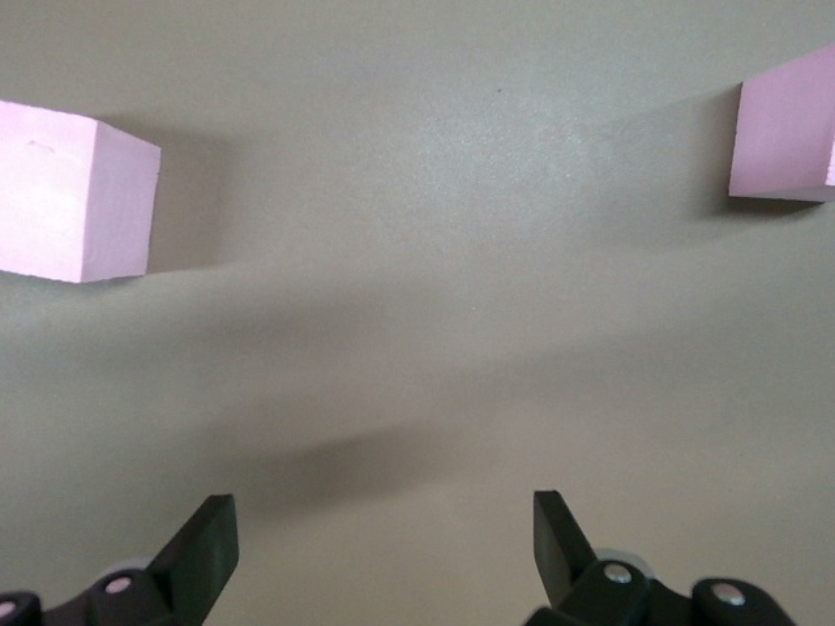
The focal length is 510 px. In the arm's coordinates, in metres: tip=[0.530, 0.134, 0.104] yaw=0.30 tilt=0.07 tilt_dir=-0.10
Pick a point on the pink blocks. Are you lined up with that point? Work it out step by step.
Pink blocks: pixel (73, 194)
Where the gripper would land: (385, 398)
Gap right in the picture ≈ -0.116 m
Gap up in the picture ≈ 0.101 m
Picture right, in the arm's axes = (cos(yaw), sin(yaw)) = (cos(0.30), sin(0.30)) = (0.955, 0.296)
Picture up, in the arm's axes = (-sin(yaw), cos(yaw)) = (-0.296, 0.955)
Move = gap right × picture right + gap up × picture up = -0.116 × (0.955, 0.296) + 0.101 × (-0.296, 0.955) = (-0.141, 0.062) m
Target = tip + move = (0.530, 0.134) + (-0.141, 0.062) = (0.389, 0.196) m
Length of the move = √((-0.141)² + 0.062²) = 0.154 m
Lined up (within 0.02 m)? 0.154 ≥ 0.02, so no
